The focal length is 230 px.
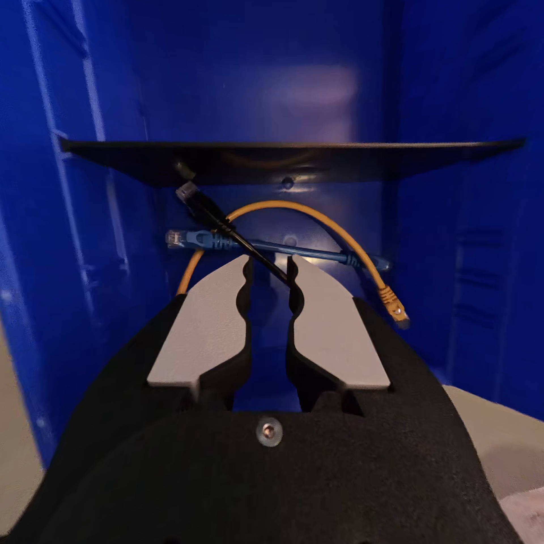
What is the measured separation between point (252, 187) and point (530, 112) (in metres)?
0.148

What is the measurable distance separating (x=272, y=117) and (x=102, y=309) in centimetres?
15.6

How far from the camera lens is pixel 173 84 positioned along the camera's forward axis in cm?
14.5

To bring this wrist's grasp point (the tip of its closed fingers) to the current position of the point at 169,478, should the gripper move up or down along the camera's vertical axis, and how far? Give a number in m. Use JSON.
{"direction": "down", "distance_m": 0.047}

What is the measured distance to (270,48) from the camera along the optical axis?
5.98 inches

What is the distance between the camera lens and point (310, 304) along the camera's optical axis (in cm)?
9.1

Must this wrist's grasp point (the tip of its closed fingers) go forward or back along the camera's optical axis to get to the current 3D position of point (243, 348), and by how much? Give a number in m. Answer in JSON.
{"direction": "back", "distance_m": 0.072}

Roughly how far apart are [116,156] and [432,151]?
14.1 centimetres

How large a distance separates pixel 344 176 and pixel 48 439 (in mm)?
188

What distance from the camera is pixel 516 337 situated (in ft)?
0.401

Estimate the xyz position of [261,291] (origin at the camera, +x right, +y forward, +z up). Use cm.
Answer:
(-0.8, 17.7, -1.6)

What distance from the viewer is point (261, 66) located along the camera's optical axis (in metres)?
0.152

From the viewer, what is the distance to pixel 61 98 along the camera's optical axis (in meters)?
0.081

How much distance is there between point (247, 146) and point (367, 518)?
0.109 metres

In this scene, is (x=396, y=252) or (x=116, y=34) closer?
(x=116, y=34)

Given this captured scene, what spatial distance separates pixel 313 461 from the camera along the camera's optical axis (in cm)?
4.5

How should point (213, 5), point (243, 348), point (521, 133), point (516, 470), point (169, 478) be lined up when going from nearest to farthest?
point (169, 478) → point (243, 348) → point (521, 133) → point (213, 5) → point (516, 470)

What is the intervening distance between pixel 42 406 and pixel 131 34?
0.197 metres

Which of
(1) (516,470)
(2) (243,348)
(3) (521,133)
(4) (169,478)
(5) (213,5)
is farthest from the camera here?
(1) (516,470)

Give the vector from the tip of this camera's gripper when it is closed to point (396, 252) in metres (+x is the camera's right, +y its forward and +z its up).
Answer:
(0.104, 0.045, 0.008)

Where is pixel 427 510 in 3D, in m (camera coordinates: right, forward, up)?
(0.027, 0.040, -0.041)

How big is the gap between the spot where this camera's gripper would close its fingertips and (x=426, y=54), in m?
0.168

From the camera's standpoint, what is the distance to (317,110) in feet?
0.537

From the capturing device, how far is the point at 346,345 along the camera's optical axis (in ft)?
0.244

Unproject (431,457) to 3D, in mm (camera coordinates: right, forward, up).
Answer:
(34, 49, -40)

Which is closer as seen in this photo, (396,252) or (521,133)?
(521,133)

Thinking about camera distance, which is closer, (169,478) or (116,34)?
(169,478)
